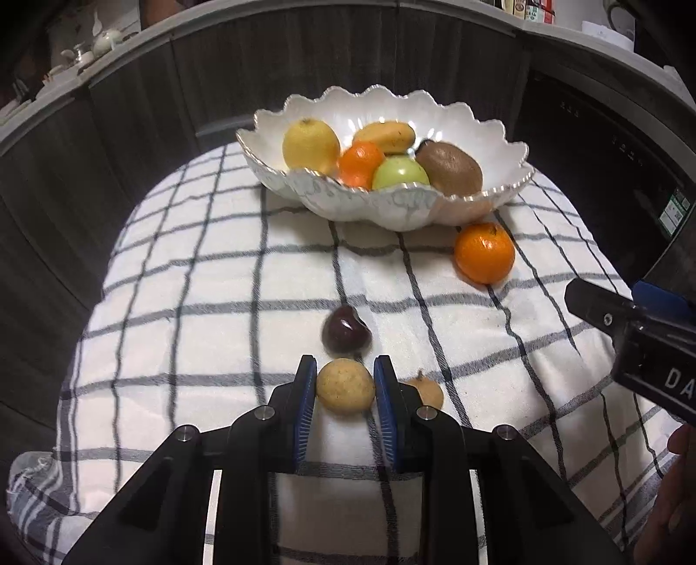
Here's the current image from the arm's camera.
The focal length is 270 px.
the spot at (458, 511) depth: 1.5 inches.
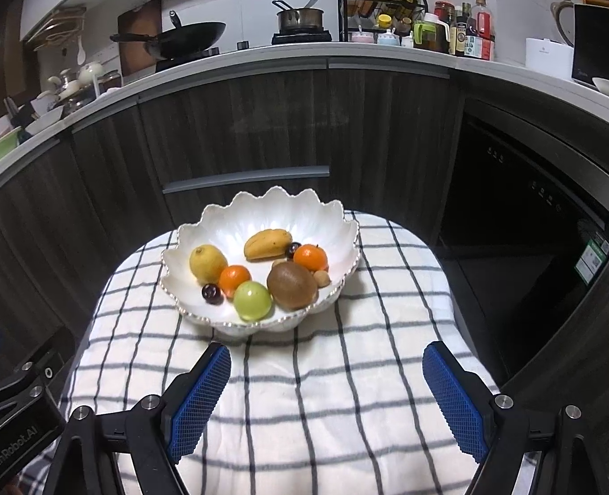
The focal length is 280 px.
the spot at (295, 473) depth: 7.8 inches.
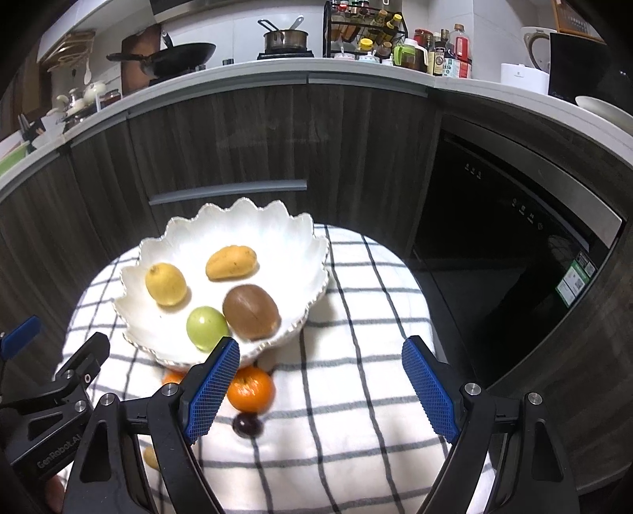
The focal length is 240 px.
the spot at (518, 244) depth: 14.4 inches.
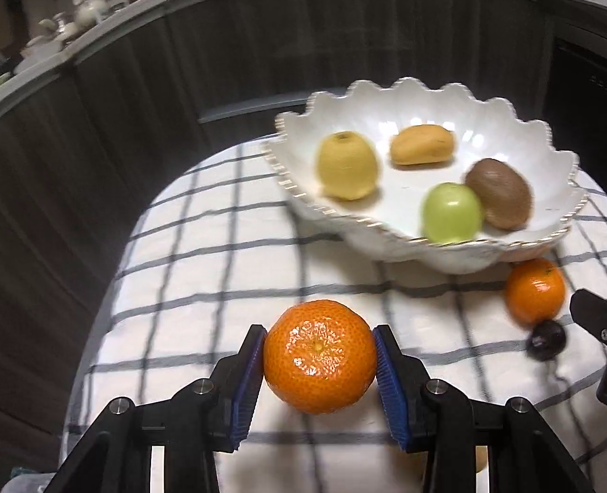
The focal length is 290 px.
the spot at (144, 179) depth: 34.9 inches.
